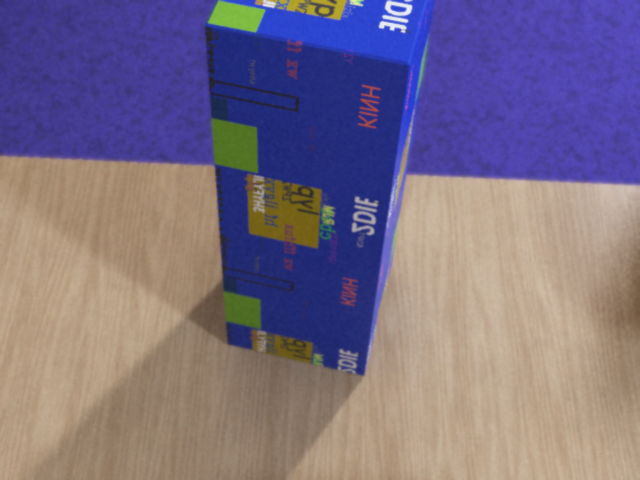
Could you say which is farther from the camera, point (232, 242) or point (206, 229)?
point (206, 229)

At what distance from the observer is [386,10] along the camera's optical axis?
1.084 feet

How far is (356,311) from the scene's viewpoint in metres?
0.43

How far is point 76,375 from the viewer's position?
0.47m

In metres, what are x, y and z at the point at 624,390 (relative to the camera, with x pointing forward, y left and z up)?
(0.475, -0.146, -0.072)

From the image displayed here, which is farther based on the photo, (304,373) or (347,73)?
(304,373)

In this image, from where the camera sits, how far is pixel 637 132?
1.58 meters

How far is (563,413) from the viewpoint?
466 millimetres

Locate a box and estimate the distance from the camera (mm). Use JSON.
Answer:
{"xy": [311, 166], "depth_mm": 365}

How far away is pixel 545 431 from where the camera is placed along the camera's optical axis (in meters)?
0.46

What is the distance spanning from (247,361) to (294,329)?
0.04m

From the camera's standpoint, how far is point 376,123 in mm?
339

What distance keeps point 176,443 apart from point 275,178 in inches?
5.75

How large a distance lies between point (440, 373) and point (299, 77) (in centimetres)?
19.9

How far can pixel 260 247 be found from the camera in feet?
1.35

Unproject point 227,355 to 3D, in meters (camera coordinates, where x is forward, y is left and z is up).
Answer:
(0.479, 0.045, -0.056)

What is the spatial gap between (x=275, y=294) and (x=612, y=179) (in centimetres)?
118.0

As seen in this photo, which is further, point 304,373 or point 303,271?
point 304,373
